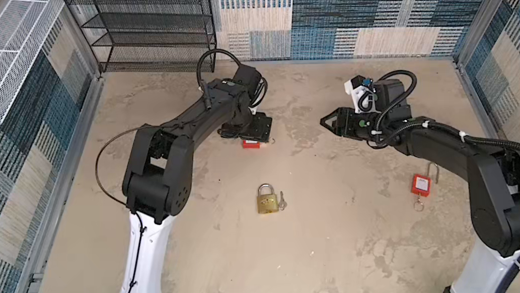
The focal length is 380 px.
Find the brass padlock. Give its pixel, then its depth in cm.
(267, 203), 91.4 cm
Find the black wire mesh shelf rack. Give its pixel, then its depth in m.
(136, 14), 1.127 m
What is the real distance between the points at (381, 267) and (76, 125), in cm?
91.8
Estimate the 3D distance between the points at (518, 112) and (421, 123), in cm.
49.1
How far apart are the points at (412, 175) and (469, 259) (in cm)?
37.6
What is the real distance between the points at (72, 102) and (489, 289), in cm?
110.1
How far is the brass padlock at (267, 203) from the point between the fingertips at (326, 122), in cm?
24.9
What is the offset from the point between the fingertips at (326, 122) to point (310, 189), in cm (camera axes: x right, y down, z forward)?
-4.4, 16.4, -1.7
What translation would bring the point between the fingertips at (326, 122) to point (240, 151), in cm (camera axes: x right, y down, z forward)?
-22.1, 8.3, 6.7
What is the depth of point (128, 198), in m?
0.59
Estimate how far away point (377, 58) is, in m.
1.28
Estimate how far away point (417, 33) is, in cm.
122.4
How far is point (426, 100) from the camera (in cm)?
114.6
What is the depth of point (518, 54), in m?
1.02
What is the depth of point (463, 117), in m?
1.10
